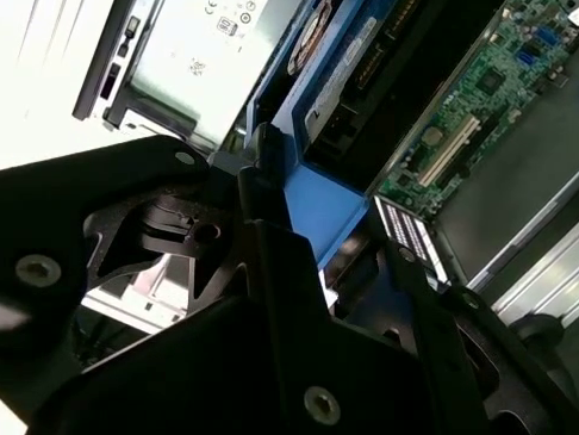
Operator: How far back from the lens is the spot at (109, 199) in millimetres?
Robot: The spot at (109, 199) lies at roughly 87 mm from the camera.
Operator: The spot at (508, 304) vs the spot at (553, 37), which is nearer the lens?
Robot: Between the spot at (553, 37) and the spot at (508, 304), the nearer to the camera turns out to be the spot at (553, 37).
Operator: Relative to the camera, is the spot at (540, 85) nearer than the spot at (231, 224)? Answer yes or no.
Robot: no
Operator: How far back from the lens is the spot at (418, 322) in millimetres?
Robot: In camera coordinates, the spot at (418, 322) has a depth of 98 mm.
Operator: How far does the spot at (93, 206) lie from the point of view of this shot in millimetres?
Robot: Seen from the camera, the spot at (93, 206) lies at a depth of 83 mm.
Operator: How far do you reckon the spot at (508, 304) is from the spot at (231, 224) in millimetres?
Robot: The spot at (231, 224) lies at a distance from the spot at (508, 304) of about 602 mm.
Operator: how far between the spot at (93, 206) and the spot at (553, 37)
(in millimetres)
Robot: The straight-line distance between the spot at (93, 206) and the spot at (553, 37) is 476 mm.
Operator: What's the distance between the spot at (418, 322) and the spot at (109, 199) in millimetres?
Robot: A straight line from the spot at (418, 322) to the spot at (109, 199) would be 66 mm long.
